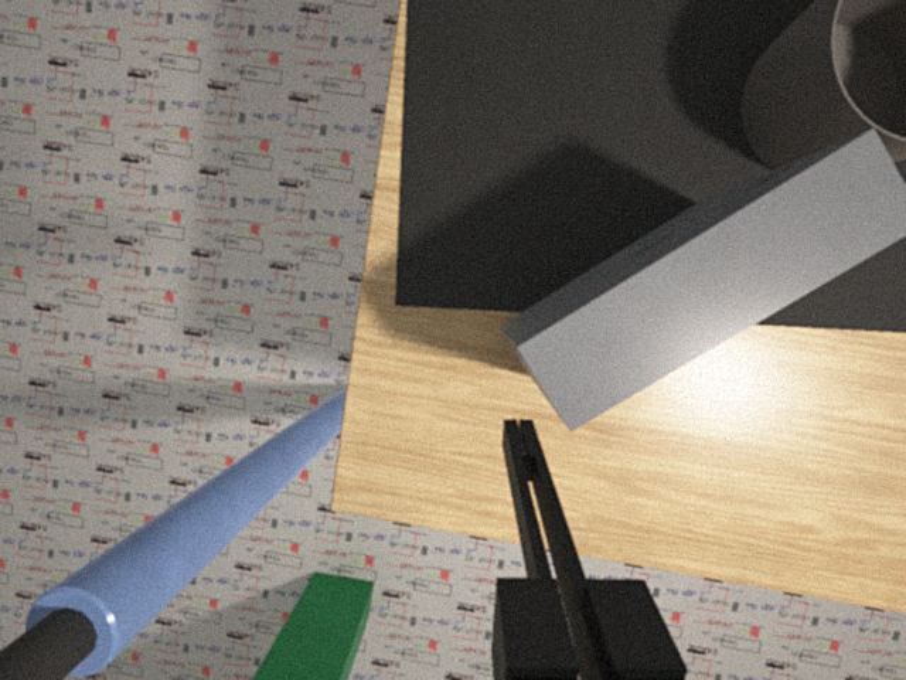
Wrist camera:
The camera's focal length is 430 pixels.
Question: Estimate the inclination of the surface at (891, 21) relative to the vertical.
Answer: 5°

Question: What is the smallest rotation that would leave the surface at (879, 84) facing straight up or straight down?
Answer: 0°

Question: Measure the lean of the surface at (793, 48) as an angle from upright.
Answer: 2°

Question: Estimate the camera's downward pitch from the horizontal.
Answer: 84°

